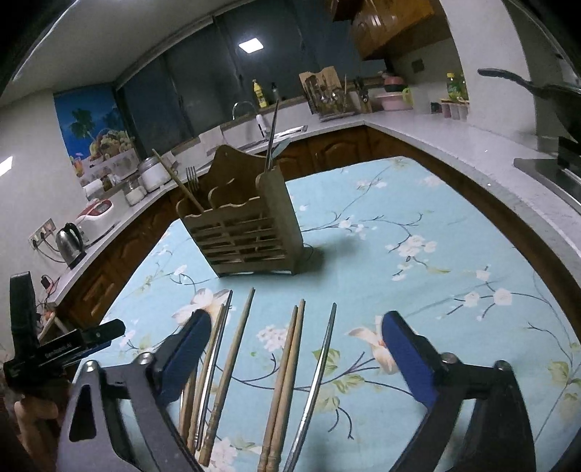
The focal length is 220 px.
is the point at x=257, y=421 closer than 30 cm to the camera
Yes

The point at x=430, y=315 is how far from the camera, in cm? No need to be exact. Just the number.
18

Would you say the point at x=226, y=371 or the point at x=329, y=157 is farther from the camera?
point at x=329, y=157

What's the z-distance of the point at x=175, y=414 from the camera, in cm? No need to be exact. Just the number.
17

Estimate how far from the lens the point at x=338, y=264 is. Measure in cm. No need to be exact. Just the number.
29

